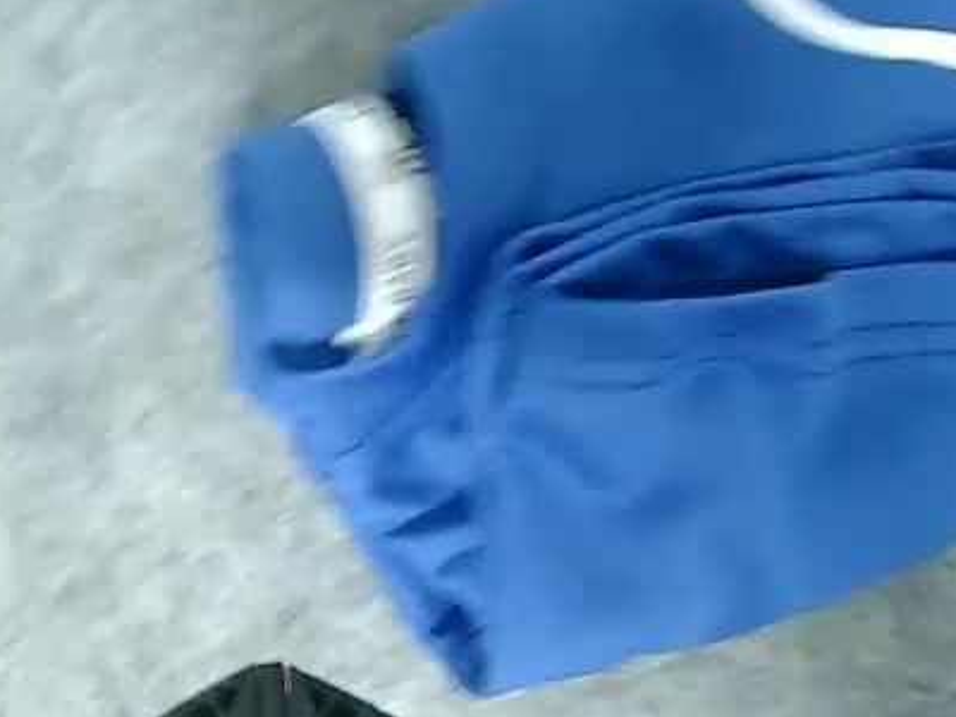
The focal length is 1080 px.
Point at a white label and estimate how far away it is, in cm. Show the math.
Location: (376, 218)
Opposite edges: (355, 99), (393, 332)
Size in pixels = √((393 − 355)² + (332 − 99)²) = 236 px
Real size ≈ 4.1 cm
Depth = focal length × real size ÷ size in pixels = 1080 × 4.1 ÷ 236 = 18.8 cm
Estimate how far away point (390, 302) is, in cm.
18.3
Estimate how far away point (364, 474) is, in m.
0.198
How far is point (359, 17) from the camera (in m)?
0.196
